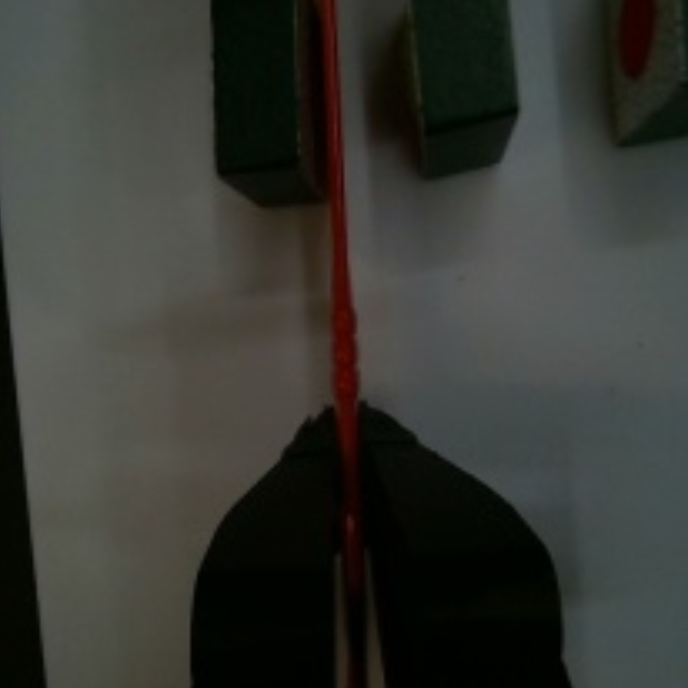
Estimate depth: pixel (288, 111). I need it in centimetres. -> 11.0 cm.
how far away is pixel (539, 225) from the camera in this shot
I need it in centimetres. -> 13.8 cm.
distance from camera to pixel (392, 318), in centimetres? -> 14.2 cm.
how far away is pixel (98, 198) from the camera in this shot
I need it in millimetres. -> 160 mm.
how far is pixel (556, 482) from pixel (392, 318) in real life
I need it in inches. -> 2.1 in.
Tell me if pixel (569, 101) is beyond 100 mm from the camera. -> Yep.
